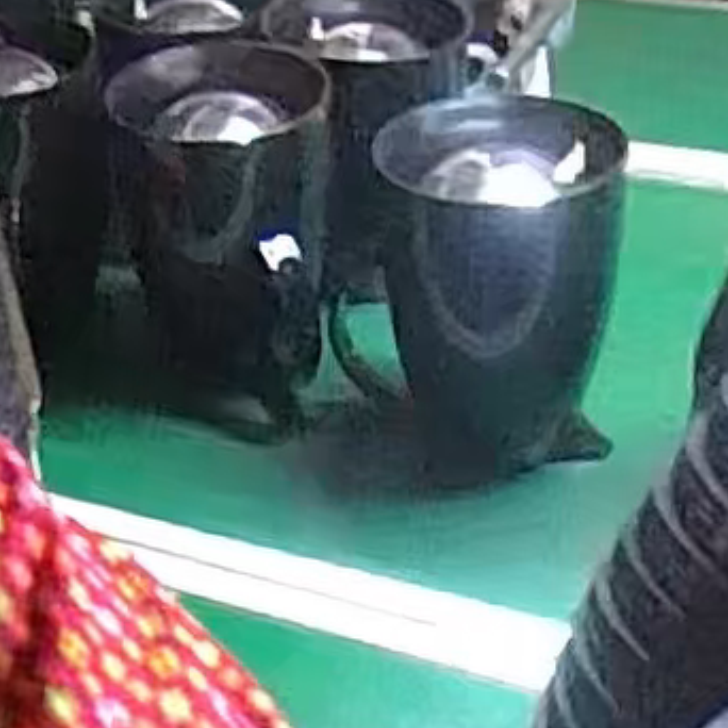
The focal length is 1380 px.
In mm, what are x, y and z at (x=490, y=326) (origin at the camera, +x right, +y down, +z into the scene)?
(70, -21, 783)

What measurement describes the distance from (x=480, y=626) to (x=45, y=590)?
13.94 inches

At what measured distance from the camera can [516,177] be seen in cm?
71.6

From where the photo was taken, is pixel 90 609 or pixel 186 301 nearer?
pixel 90 609

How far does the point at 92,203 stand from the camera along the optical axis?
832 millimetres

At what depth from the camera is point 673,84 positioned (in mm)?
1282

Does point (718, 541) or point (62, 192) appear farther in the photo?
point (62, 192)

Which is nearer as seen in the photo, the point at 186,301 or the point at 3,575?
the point at 3,575

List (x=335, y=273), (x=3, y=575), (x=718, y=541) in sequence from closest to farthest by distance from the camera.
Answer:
1. (x=3, y=575)
2. (x=718, y=541)
3. (x=335, y=273)

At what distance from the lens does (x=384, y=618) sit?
692mm

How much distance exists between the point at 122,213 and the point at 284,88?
0.127 metres

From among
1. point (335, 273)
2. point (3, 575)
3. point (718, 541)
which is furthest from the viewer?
point (335, 273)

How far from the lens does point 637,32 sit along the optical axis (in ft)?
4.052

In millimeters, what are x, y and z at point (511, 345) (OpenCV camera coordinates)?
(82, -10, 788)

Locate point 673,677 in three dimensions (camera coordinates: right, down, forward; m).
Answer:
(0.114, 0.117, 0.521)

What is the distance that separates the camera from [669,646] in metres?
0.520

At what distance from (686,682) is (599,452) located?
0.938ft

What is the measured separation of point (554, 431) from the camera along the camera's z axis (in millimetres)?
802

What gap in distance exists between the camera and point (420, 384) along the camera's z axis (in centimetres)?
81.7

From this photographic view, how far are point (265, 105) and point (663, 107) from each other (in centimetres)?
62.7

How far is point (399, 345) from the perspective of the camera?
0.810 m

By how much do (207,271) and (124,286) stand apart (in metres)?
0.067

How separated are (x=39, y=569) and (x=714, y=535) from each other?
25.7 cm
